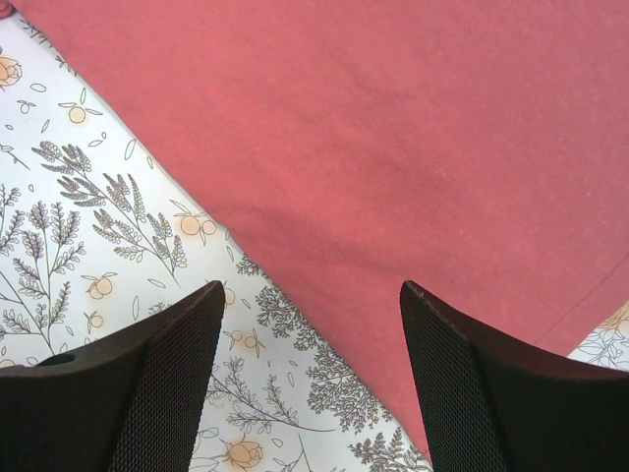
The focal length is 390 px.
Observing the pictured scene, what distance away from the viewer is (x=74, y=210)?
218 mm

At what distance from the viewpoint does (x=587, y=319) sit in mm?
247

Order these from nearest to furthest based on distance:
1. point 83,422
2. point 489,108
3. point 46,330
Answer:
point 83,422
point 46,330
point 489,108

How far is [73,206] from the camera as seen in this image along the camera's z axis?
0.218 metres

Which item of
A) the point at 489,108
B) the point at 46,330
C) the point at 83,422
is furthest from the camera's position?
the point at 489,108

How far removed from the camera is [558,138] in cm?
24.4

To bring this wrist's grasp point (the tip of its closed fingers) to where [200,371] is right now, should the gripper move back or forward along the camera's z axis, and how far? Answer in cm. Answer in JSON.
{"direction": "back", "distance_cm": 2.9}

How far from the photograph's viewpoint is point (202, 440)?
225 millimetres

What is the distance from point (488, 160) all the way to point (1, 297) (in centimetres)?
29.8

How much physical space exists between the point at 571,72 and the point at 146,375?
0.959 ft

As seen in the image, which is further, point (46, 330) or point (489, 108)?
point (489, 108)

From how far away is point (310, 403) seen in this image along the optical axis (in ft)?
0.757

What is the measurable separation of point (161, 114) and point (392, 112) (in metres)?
0.136

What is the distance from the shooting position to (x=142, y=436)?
3.19 inches

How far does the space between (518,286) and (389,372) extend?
0.098 meters

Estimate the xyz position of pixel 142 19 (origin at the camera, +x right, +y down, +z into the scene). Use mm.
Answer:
(-99, -127, 220)

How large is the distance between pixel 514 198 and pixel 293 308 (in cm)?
15.4

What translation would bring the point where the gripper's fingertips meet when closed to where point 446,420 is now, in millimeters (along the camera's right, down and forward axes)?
(35, 27, -51)

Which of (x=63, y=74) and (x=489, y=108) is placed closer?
(x=63, y=74)

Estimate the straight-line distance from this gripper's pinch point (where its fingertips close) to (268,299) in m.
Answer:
0.085

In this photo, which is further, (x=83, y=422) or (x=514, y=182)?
(x=514, y=182)

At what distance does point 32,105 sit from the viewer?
0.216 metres

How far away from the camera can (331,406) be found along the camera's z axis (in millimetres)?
232

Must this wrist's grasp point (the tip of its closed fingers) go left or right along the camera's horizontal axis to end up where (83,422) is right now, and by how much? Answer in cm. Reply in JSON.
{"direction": "left", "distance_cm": 3.6}

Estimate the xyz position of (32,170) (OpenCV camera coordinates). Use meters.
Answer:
(-0.159, -0.039, 0.216)

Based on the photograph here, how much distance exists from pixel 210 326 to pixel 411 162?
16.0 centimetres

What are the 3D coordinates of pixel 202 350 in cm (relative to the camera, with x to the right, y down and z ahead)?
(-3.5, 3.5, 12.2)
